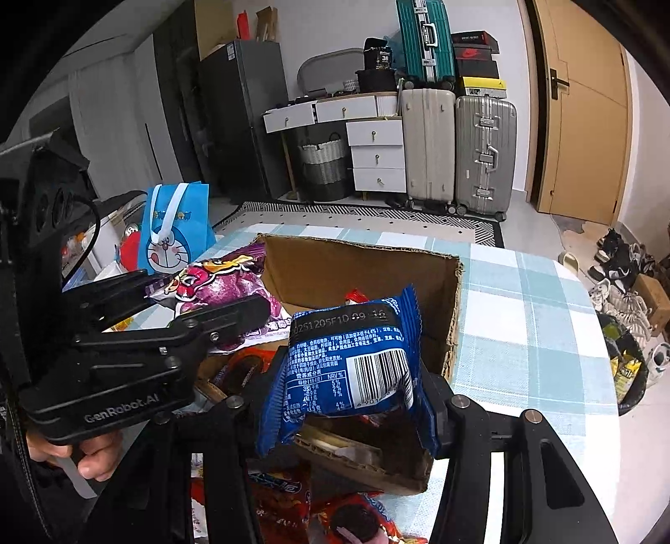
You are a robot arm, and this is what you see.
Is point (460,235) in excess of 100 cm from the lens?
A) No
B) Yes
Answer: B
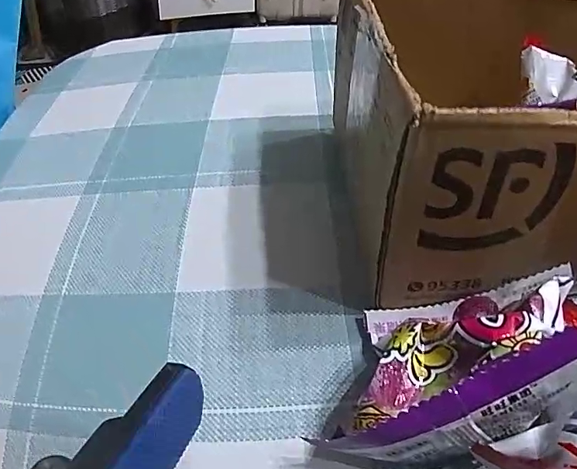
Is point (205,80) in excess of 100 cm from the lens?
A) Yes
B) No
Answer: B
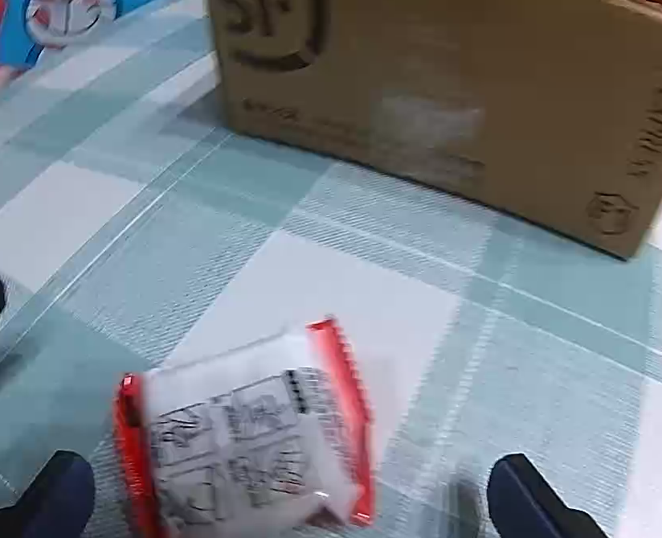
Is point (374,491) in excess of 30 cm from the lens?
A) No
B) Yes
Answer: A
